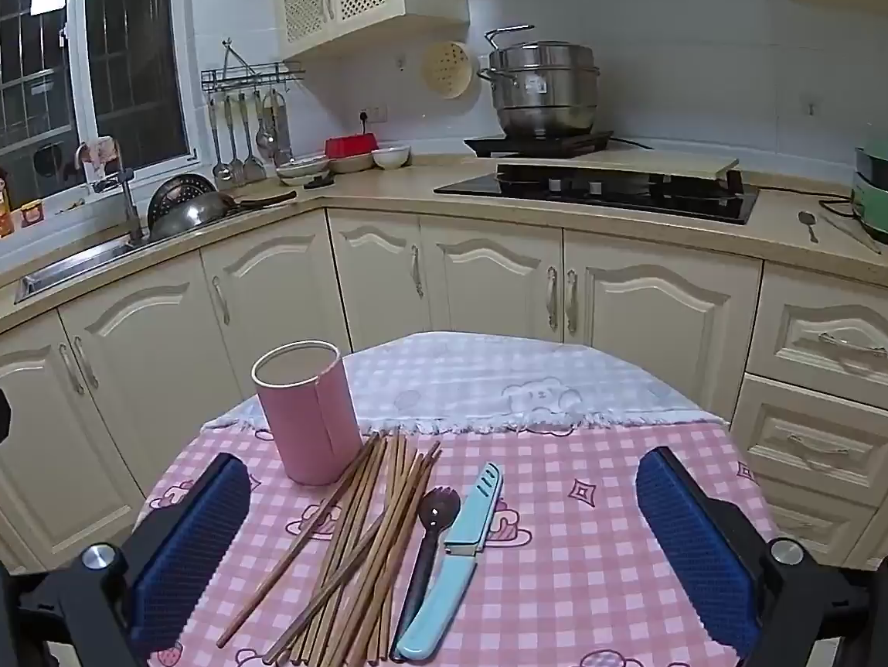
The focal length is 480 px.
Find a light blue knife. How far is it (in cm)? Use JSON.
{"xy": [464, 538], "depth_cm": 33.3}
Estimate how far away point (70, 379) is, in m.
0.916
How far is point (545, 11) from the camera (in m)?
1.266
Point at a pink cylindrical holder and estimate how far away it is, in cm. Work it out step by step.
Location: (296, 364)
Endpoints: (289, 343), (333, 481)
Size in pixels = √((333 - 289)² + (481 - 343)²) = 145 px
True size ≈ 13.3 cm
Depth = focal length × true size / size in pixels = 480 × 13.3 / 145 = 44.0 cm
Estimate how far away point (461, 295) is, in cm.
118.5
